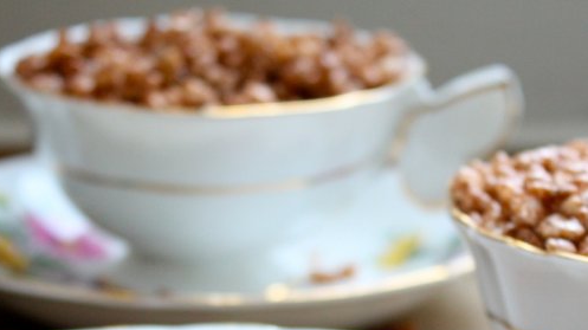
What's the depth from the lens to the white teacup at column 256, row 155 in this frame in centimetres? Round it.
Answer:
51
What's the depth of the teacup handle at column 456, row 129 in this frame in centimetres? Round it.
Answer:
53
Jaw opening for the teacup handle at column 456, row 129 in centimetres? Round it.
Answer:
2
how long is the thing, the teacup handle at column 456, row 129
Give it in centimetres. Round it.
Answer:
4
